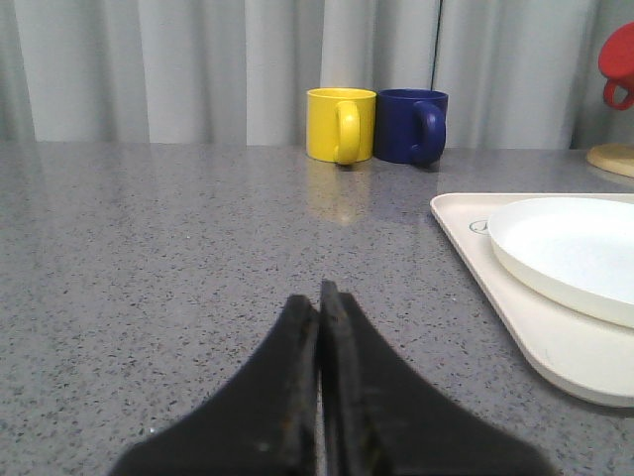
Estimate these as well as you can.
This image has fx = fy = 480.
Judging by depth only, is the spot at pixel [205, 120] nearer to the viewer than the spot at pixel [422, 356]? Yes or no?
No.
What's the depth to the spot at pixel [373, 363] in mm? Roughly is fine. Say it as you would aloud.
Eighty-four millimetres.
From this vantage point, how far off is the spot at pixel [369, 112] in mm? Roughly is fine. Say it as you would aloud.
Five hundred ninety-seven millimetres.
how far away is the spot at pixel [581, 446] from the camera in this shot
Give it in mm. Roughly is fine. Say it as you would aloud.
Two hundred millimetres.
